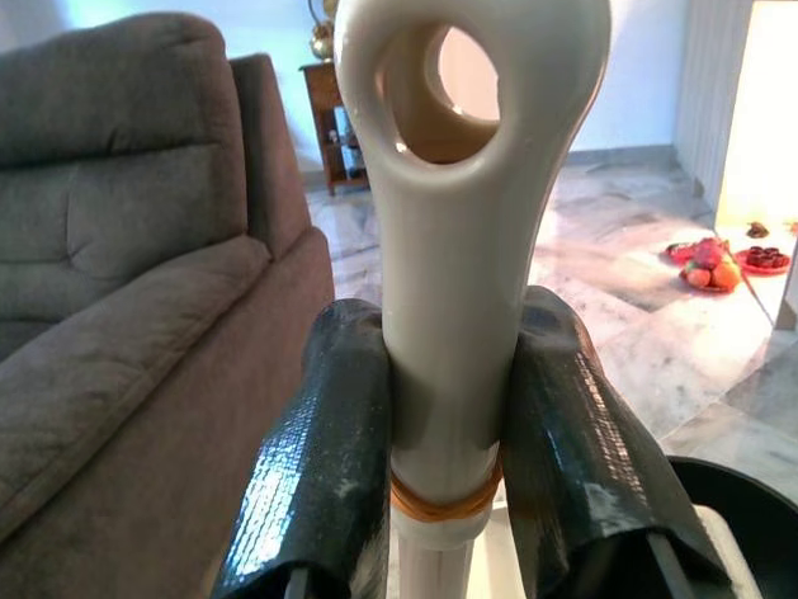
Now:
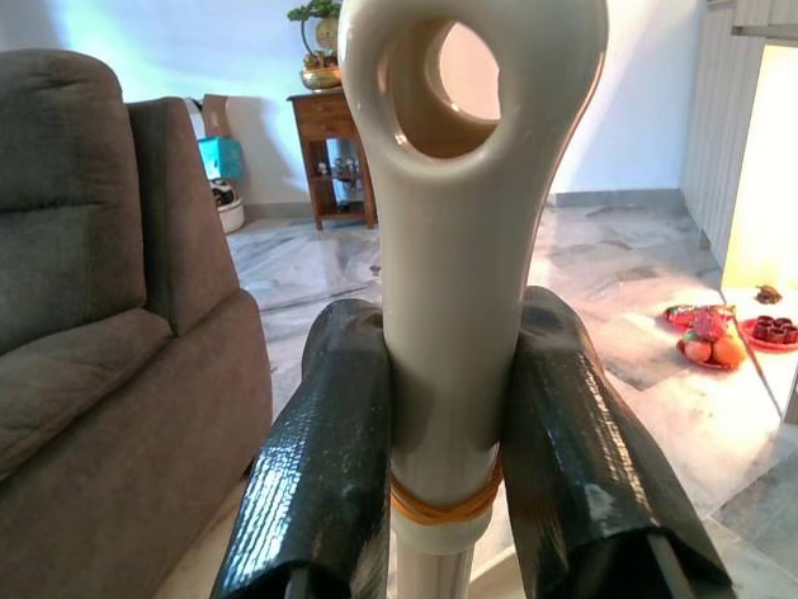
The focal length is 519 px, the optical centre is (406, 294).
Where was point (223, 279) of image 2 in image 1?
[302, 215]
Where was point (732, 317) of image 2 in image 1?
[727, 249]
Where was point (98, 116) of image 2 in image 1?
[212, 68]
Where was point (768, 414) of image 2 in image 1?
[761, 323]
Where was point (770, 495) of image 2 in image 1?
[766, 382]
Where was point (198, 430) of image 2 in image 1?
[295, 341]
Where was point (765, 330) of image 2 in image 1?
[757, 257]
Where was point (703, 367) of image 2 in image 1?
[704, 291]
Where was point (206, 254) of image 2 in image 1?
[293, 191]
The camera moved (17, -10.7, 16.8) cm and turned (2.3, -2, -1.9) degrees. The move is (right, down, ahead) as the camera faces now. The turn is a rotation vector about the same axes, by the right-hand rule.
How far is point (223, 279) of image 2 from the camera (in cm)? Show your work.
In image 1: (302, 215)
Lens distortion: small
Corrected for the turn = (302, 215) rotated by (-2.3, 2, 1.9) degrees = (324, 234)
Parallax in x = 324 - 223 = 101 px
Pixels from centre = 324 - 406 = -82 px
Depth = (focal length * move right - pixels from centre * move ahead) / parallax = (519 * 17 - (-82) * 16.8) / 101 = (8823 - (-1377.6)) / 101 = 10200.6 / 101 = 101.0 cm
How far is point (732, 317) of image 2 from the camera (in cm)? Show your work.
In image 1: (727, 249)
Lens distortion: small
Corrected for the turn = (727, 249) rotated by (-2.3, 2, 1.9) degrees = (753, 280)
Parallax in y = 280 - 317 = -37 px
Pixels from centre = 280 - 294 = -14 px
Depth = (focal length * move down - pixels from centre * move ahead) / parallax = (519 * (-10.7) - (-14) * 16.8) / (-37) = (-5553.3 - (-235.2)) / (-37) = -5318.1 / (-37) = 143.7 cm
